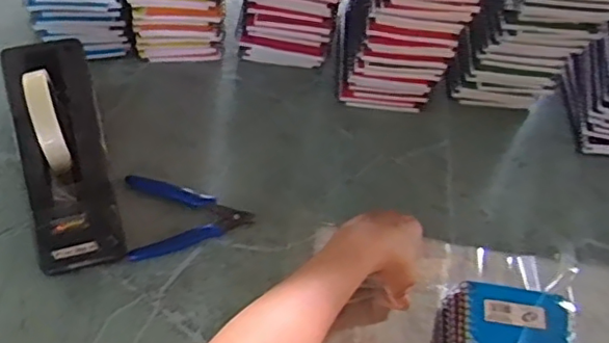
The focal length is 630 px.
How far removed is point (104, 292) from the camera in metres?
0.554

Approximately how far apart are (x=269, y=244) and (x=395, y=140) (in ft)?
0.606

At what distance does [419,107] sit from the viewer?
0.711m

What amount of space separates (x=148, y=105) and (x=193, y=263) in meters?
0.191

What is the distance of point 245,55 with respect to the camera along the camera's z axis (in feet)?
2.331

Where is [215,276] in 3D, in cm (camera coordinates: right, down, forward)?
(-8.3, 9.8, 57.6)

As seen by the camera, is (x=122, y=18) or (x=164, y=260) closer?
(x=164, y=260)

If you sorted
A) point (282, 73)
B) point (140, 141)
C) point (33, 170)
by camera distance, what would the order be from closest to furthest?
1. point (33, 170)
2. point (140, 141)
3. point (282, 73)

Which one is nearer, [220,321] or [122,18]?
[220,321]

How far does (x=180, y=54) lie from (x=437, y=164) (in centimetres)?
30.5

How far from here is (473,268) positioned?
2.012ft

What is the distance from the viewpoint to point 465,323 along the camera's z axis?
1.768 ft

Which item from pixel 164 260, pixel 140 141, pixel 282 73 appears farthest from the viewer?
pixel 282 73

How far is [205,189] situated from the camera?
62.9 cm

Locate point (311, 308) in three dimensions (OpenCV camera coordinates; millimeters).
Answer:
(4, 94, 430)

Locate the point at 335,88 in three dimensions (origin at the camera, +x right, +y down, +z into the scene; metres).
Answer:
(0.033, -0.092, 0.705)

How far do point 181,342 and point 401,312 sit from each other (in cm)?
20.7

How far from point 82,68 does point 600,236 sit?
21.59 inches

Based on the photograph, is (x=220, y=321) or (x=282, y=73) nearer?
(x=220, y=321)

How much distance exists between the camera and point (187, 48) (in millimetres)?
690

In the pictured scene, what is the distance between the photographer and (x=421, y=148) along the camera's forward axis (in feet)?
2.241

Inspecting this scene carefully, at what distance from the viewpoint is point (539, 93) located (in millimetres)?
704
